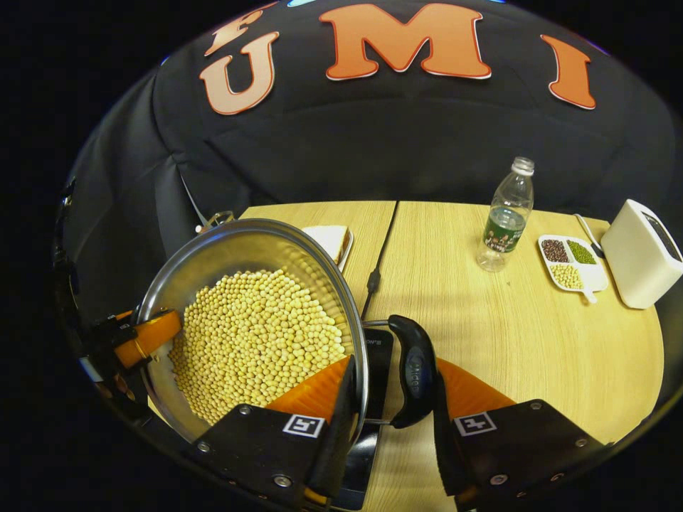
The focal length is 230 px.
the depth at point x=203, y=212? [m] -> Around 0.842 metres
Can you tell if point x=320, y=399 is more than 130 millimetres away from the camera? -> No
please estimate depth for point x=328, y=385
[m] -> Around 0.109 metres
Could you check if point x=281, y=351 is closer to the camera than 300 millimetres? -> Yes
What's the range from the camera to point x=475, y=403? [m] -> Around 0.072 metres
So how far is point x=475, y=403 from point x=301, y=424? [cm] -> Around 7.8 centimetres
